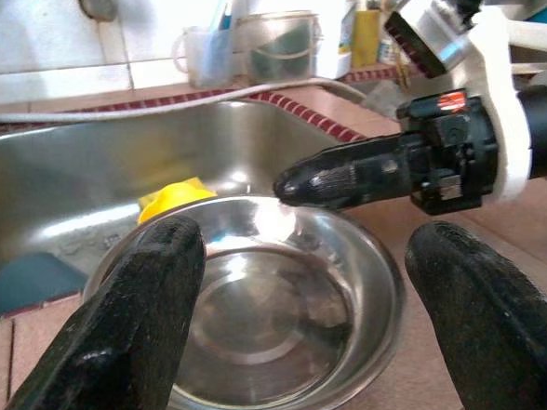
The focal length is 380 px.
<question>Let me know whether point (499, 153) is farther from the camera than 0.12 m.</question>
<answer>yes</answer>
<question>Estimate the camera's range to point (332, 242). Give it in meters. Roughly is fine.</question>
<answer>Depth: 0.23 m.</answer>
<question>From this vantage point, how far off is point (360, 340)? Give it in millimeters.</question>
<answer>The depth is 179 mm.</answer>
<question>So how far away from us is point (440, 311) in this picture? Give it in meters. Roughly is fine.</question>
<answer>0.08 m.</answer>
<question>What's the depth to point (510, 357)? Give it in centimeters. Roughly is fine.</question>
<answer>It's 6 cm away.</answer>
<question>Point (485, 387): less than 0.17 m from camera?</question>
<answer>yes</answer>
